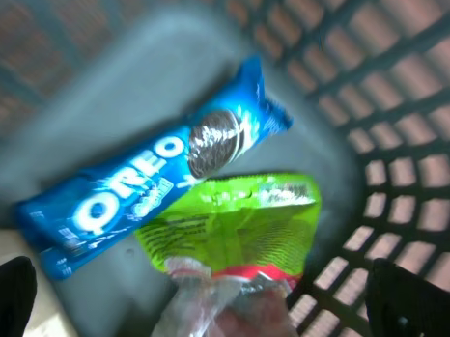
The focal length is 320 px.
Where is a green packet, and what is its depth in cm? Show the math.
Position in the image: (239, 226)
Endpoints: (144, 226), (316, 226)
Apparent span = 316 − 144 = 172 px
Actual span ≈ 12.7 cm
Depth = focal length × actual span ÷ apparent span = 320 × 12.7 ÷ 172 = 23.6 cm
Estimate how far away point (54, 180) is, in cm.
23.5
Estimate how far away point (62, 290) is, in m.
0.235
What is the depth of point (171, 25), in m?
0.252
